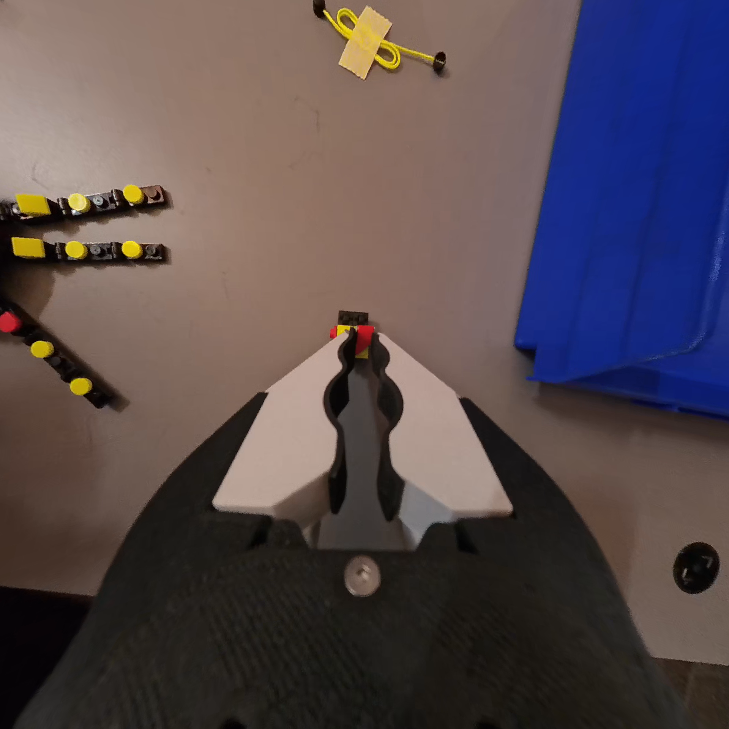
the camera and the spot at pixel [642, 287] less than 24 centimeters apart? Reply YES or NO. YES
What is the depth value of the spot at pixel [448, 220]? Approximately 17 centimeters
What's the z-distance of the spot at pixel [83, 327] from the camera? Approximately 15 centimeters
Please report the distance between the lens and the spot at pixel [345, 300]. Approximately 17 centimeters
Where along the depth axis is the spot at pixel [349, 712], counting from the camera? Approximately 4 centimeters
